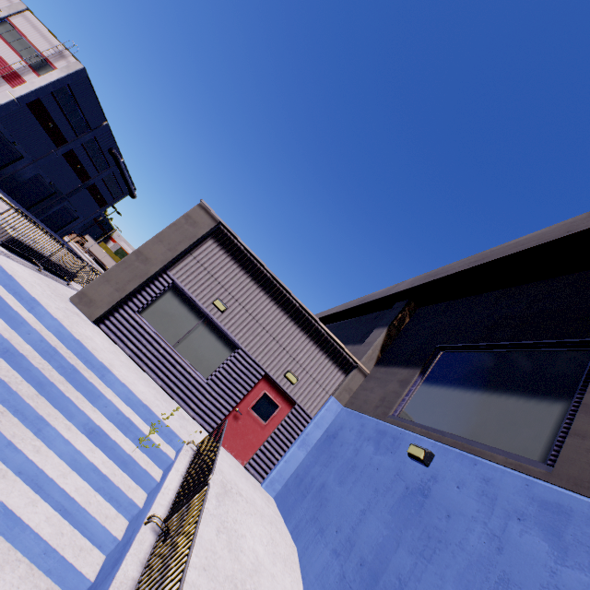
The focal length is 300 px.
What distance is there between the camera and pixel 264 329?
10.2 m

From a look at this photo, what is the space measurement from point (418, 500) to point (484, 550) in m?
1.37

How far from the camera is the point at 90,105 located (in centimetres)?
3544

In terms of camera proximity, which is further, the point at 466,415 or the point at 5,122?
the point at 5,122

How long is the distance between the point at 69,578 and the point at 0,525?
1050 millimetres

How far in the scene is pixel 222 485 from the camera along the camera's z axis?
6.29m

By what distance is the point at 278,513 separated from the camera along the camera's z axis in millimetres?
8070

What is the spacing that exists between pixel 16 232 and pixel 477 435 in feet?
36.3

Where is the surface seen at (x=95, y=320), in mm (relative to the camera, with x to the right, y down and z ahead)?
(-5825, 740, 8609)

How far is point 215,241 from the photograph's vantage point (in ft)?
33.7

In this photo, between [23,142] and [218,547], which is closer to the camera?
[218,547]

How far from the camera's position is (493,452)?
5004 millimetres

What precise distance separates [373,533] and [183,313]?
760 centimetres

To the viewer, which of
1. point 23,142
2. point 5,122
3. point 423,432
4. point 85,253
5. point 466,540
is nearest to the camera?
point 466,540

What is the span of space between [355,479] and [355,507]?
691 mm

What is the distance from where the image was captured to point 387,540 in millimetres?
5199

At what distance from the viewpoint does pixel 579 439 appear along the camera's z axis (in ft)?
13.8

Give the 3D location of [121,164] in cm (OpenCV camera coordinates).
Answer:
(-2645, -1986, 4491)

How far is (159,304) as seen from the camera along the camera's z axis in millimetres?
9484

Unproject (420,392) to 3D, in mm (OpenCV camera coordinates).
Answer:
(3366, 2601, 7891)

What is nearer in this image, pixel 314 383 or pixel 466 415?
pixel 466 415

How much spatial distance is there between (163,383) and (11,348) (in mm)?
4342

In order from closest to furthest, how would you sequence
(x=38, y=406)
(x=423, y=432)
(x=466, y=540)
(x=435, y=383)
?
(x=466, y=540) → (x=38, y=406) → (x=423, y=432) → (x=435, y=383)
